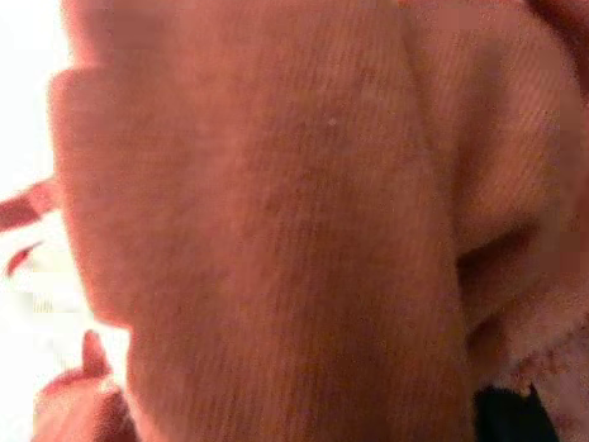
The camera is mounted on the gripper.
- Give an estimate of the distance between point <347, 50> and point <426, 257>. Answer in mm. Use a full sentence.
- The actual distance between point <347, 50> and point <426, 257> is close to 30 mm.
- Find out if point <468, 107> is farther than 100 mm from the camera
- No.
- Where along the depth axis is point <347, 50>, counting from the camera (mm)? Use a full sentence.
- Seen from the camera, point <347, 50> lies at a depth of 68 mm.
- distance from camera to point <346, 98> (mm)? Tell me briefly.
- The depth of point <346, 98> is 67 mm.
- Need depth of point <426, 257> from the camera. Answer in mm. Tell me briefly.
- The camera depth at point <426, 257> is 65 mm.
- Distance of point <128, 128> relative to point <278, 38> (mm)? Tell me briefly.
- The distance separating point <278, 38> and point <128, 128> is roughly 25 mm.
- Is point <278, 38> in excess of 40 mm from the lens?
- Yes.
- How far away from the viewer does point <346, 313> sit (mm)? Tell me briefly.
- Point <346, 313> sits 63 mm from the camera.
